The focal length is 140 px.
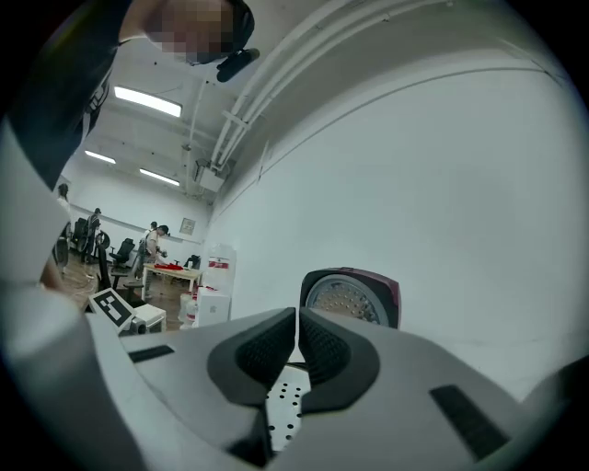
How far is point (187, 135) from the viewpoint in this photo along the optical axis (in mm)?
2152

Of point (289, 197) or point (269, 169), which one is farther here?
point (269, 169)

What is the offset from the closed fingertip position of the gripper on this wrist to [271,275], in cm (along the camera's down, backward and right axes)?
(17.1, -70.1, -14.3)

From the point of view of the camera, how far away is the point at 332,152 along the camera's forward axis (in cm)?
68.5

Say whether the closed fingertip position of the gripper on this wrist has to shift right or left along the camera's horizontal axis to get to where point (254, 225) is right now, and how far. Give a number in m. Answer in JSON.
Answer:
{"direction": "left", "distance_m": 0.372}

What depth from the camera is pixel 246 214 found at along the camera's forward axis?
1.457 meters

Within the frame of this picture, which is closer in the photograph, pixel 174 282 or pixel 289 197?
pixel 289 197

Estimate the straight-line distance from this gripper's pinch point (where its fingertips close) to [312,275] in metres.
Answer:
0.262

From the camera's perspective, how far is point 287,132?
136.0cm

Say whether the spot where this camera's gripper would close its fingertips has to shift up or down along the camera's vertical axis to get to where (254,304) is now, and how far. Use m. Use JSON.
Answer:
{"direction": "down", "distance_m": 0.401}

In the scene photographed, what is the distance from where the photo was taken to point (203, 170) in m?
2.508

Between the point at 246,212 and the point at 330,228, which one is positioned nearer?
the point at 330,228

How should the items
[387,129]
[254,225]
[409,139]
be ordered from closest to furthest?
[409,139], [387,129], [254,225]

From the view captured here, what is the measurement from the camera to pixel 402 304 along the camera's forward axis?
31.2 centimetres

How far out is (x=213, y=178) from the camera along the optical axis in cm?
273.8

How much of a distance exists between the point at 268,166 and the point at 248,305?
52.14 inches

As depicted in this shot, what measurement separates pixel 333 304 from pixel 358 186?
45.9 centimetres

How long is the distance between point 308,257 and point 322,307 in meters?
0.311

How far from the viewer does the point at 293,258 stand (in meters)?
0.705

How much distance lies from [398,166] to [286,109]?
2160mm

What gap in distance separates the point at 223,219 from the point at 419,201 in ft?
9.172

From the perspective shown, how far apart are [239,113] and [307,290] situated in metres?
1.994

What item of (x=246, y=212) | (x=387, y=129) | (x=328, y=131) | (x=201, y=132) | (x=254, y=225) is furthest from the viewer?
(x=201, y=132)

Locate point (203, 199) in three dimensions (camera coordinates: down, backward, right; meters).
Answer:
(-1.447, -4.494, -3.459)

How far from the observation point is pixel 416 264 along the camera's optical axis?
31.5 cm

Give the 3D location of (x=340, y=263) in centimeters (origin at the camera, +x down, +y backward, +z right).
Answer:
(9.5, -50.1, 16.4)

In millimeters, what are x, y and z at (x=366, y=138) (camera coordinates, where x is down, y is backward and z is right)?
(-471, -532, 329)
